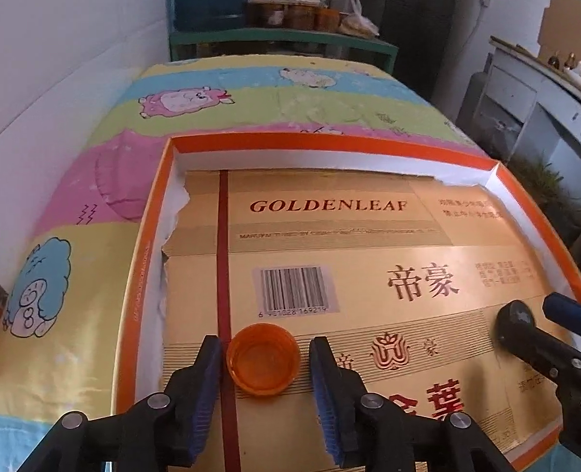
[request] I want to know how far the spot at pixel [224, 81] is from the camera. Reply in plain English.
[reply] It's about 38.8 cm away.
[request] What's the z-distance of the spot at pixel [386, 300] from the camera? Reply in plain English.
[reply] I'd estimate 14.6 cm.
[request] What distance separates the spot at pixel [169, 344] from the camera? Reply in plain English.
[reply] I'd say 11.8 cm.
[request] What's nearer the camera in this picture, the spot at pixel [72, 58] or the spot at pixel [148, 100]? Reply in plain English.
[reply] The spot at pixel [72, 58] sits closer.
